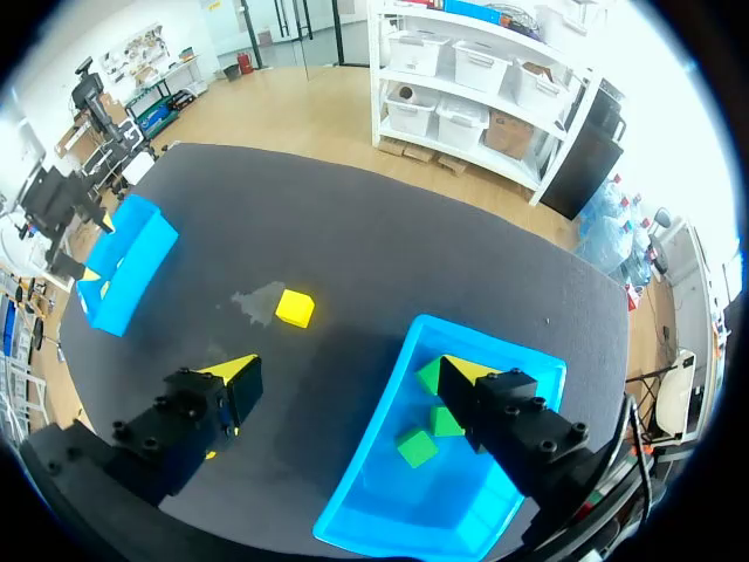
Direction check: does moving the yellow cube at pixel (295, 309) to the green cube at pixel (417, 447) mean going left or right in the image? Format: JSON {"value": "right"}
Is the yellow cube at pixel (295, 309) under 6.1 cm across? Format: JSON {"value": true}
quick one: in the image, would the green cube at pixel (417, 447) go down or up to get to the yellow cube at pixel (295, 309)? Format: JSON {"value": "up"}
